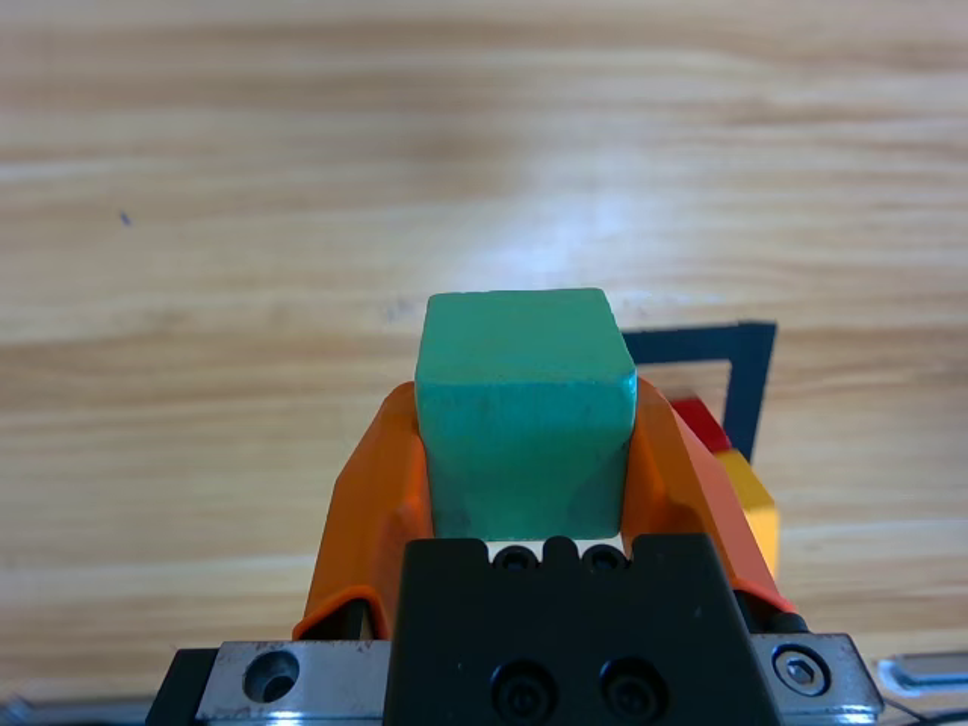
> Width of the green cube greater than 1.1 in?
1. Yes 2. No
1. Yes
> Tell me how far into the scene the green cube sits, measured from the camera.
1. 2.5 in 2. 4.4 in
2. 4.4 in
